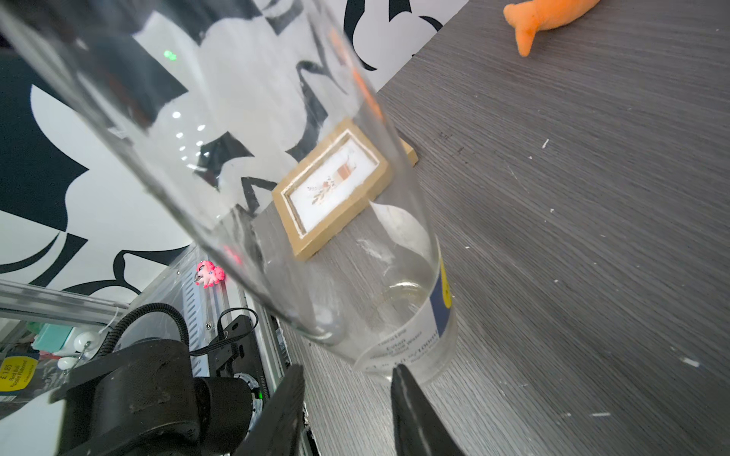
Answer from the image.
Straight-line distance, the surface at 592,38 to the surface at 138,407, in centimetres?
49.2cm.
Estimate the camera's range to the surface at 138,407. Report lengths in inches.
6.6in.
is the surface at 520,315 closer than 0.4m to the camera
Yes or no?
Yes.
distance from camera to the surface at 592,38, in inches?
10.3in.
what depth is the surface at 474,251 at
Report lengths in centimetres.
23.1cm.
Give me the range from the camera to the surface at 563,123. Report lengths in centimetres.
23.9cm.
